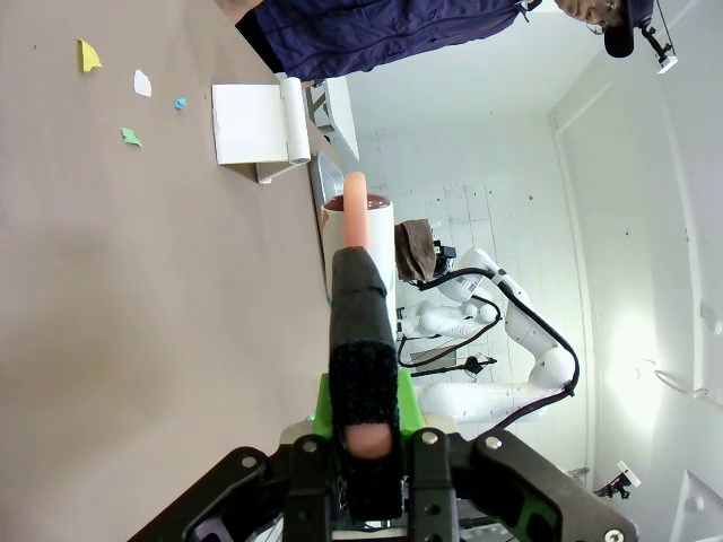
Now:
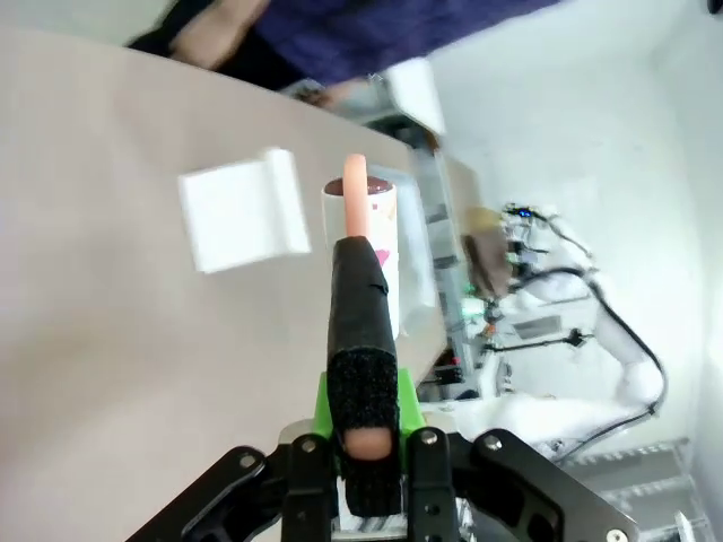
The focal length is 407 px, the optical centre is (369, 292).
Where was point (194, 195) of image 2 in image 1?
[222, 103]
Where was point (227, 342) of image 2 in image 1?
[229, 234]
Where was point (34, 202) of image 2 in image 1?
[124, 37]
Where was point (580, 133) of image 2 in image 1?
[477, 179]
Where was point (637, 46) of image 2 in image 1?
[540, 100]
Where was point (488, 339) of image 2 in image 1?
hidden
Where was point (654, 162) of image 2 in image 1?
[547, 206]
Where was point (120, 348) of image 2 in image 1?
[159, 187]
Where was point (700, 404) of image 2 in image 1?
[598, 429]
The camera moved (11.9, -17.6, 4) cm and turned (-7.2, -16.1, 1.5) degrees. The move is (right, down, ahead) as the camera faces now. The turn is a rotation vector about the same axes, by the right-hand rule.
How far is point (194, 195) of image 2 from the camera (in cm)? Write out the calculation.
Same point in image 1: (222, 103)
Lens distortion: too large to triangulate
Depth by eye ≈ 38.9 cm
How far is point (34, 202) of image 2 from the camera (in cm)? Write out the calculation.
Same point in image 1: (124, 37)
Lens distortion: too large to triangulate
Depth by eye ≈ 23.4 cm
